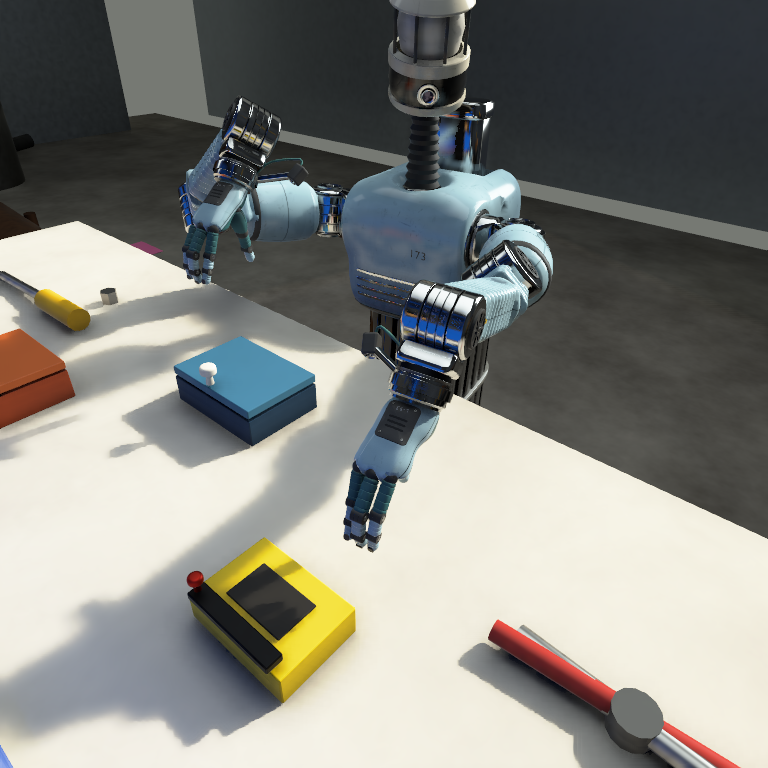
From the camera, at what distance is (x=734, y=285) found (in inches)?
132.07

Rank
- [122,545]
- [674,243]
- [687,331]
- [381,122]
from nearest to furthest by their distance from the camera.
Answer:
1. [122,545]
2. [687,331]
3. [674,243]
4. [381,122]

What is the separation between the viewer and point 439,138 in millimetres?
1125

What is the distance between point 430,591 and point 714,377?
92.83 inches

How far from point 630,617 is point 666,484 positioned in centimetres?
152.6

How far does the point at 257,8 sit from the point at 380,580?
7.235 m

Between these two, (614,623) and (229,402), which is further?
(229,402)

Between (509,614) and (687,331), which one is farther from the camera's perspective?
(687,331)

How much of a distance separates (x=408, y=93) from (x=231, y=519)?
2.516 ft

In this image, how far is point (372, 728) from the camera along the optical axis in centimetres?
52.3

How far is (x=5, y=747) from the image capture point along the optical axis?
50.5 centimetres

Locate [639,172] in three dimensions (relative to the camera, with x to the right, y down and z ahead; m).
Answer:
(1.967, -1.628, 4.515)

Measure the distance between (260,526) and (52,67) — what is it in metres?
6.987

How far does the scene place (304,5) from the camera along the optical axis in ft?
19.398

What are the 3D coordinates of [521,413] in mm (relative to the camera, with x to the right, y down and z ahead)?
(539, 116, 2300)

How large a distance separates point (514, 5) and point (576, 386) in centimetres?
367.5

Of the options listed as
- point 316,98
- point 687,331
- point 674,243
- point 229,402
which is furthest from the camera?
point 316,98

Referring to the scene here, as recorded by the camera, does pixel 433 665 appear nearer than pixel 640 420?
Yes

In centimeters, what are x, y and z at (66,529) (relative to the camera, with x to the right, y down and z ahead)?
(-38.4, 17.6, 70.9)

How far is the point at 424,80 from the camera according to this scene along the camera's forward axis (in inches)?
39.09

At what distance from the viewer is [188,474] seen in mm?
793

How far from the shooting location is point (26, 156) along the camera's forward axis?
18.477 ft

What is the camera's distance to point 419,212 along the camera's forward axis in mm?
1109
